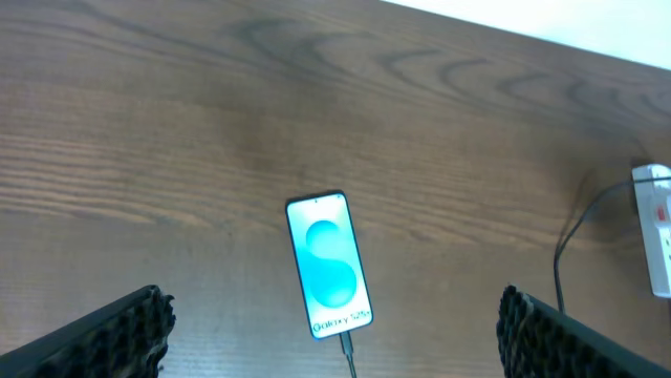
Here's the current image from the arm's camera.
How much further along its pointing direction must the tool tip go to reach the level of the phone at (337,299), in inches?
Around 9 in.
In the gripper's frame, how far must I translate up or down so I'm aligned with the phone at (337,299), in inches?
8 in down.
